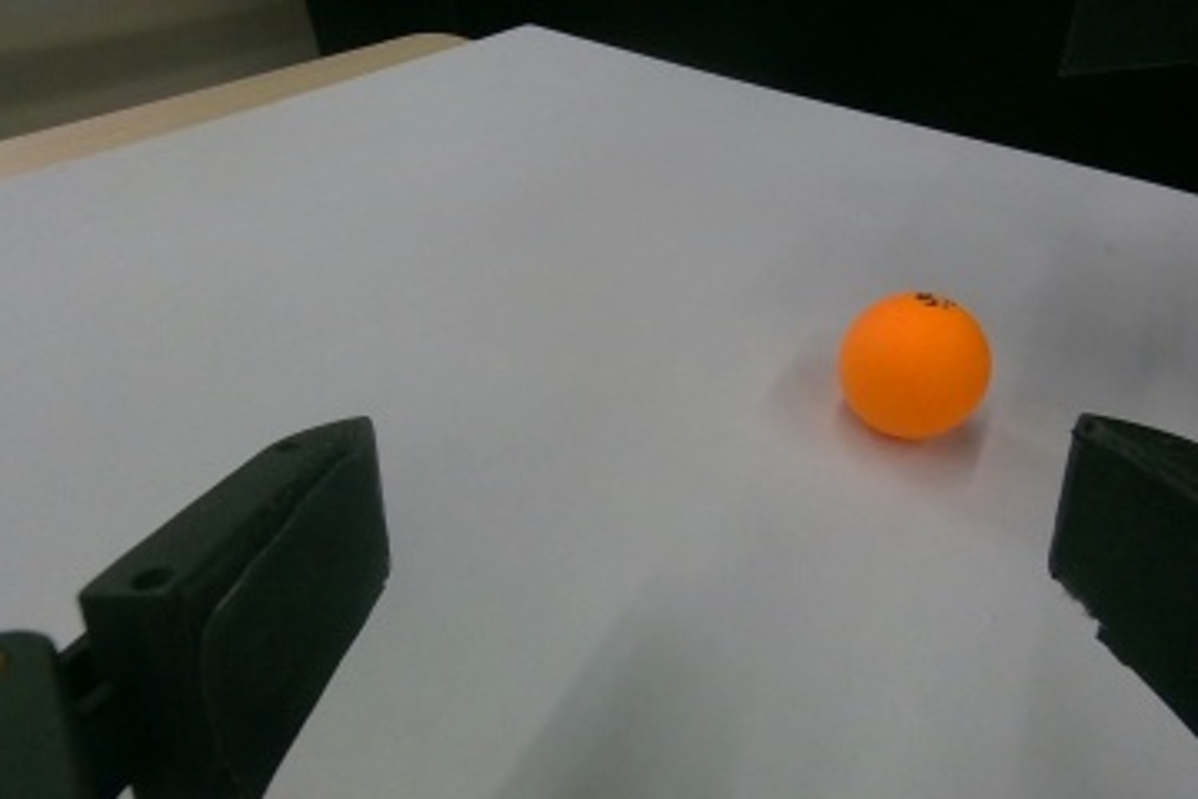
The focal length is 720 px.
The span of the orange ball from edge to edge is 1.5in.
